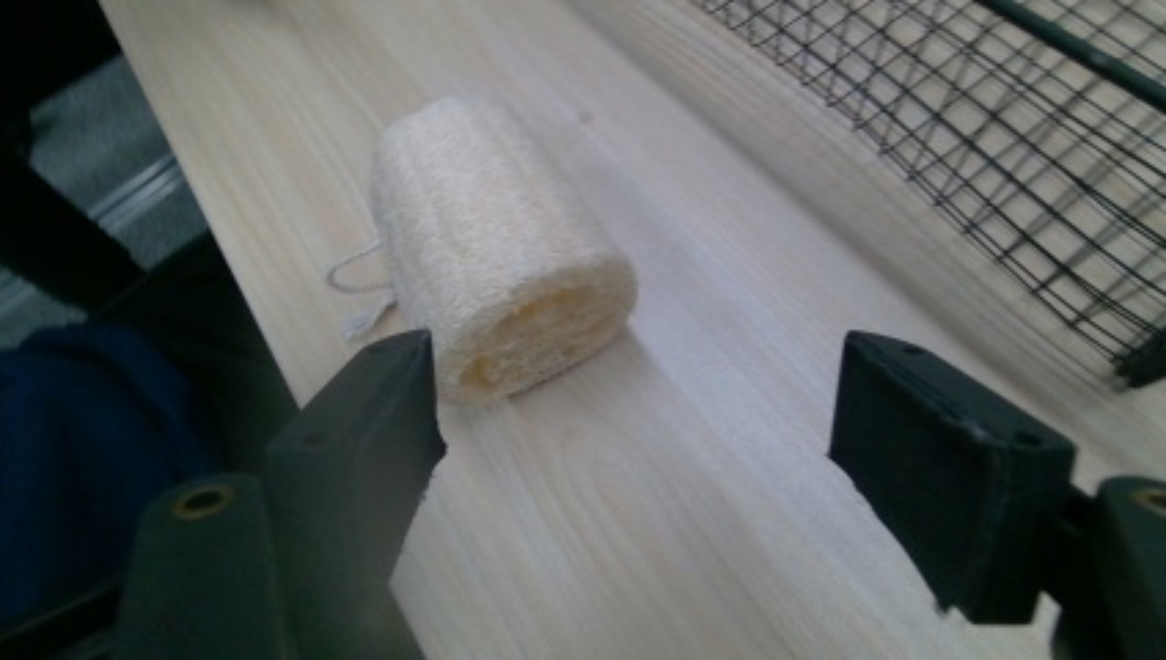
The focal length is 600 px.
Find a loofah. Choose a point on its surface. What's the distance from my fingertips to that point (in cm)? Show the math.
Where the fingertips would meet: pixel (629, 364), depth ≈ 11.2 cm
Loofah: pixel (493, 248), depth ≈ 14.9 cm
Forward = object depth - fingertip depth = 14.9 - 11.2 = 3.7 cm
Right of the fingertips ≈ -3.1 cm
Down from the fingertips ≈ -2.7 cm
Straight-line distance = √(forward² + right² + down²) = √(3.7² + (-3.1)² + (-2.7)²) = 5.5 cm
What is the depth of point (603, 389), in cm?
19.5
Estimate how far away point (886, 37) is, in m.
0.22
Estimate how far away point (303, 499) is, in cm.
6.5
